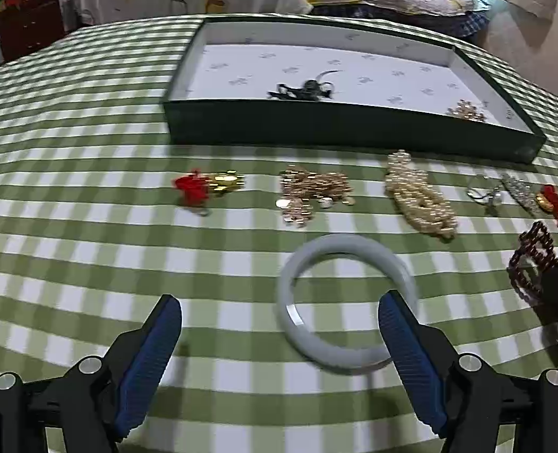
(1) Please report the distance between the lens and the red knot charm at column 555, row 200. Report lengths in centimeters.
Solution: ~20.5 cm
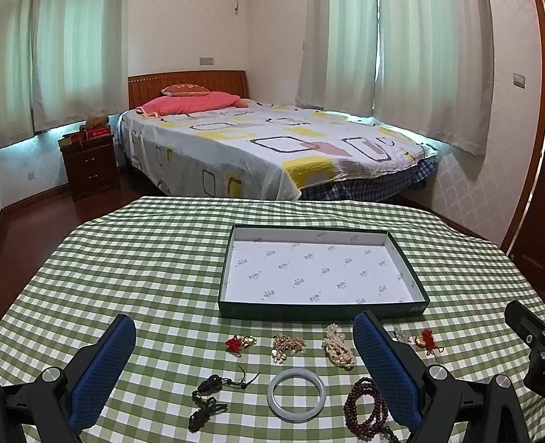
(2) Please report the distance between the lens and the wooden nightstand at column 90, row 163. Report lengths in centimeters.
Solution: ~178.2 cm
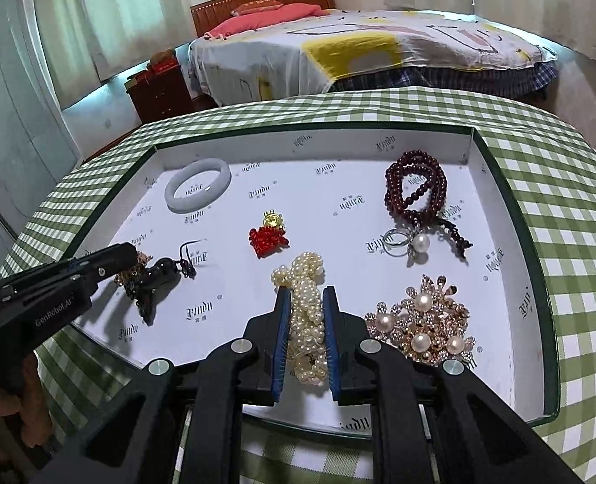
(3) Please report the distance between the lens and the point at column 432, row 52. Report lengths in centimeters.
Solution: ~46.1 cm
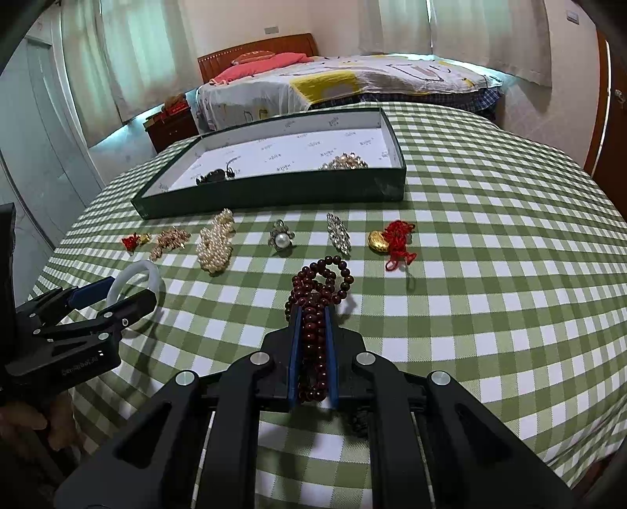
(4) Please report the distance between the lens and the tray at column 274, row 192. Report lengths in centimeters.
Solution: ~21.8 cm
